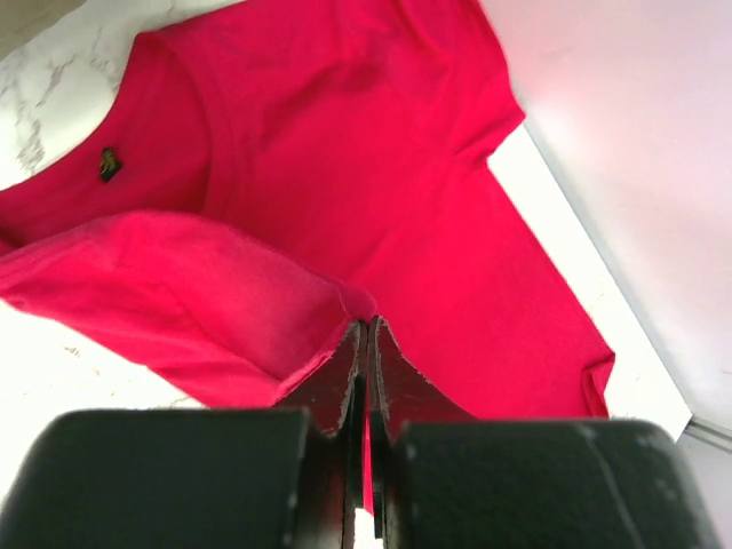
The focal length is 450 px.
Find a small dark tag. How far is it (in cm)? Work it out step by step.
Position in the image: (110, 165)
Endpoints: (110, 148), (110, 180)
Size in pixels = 180 − 148 = 32 px
Real size ≈ 2.0 cm
Distance from the camera = focal length × real size / size in pixels = 450 × 2.0 / 32 = 28.1 cm
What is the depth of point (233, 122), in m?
0.309
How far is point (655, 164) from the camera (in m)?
0.378
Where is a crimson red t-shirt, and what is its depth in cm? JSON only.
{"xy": [328, 128], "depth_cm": 34.2}
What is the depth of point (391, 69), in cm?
35.5
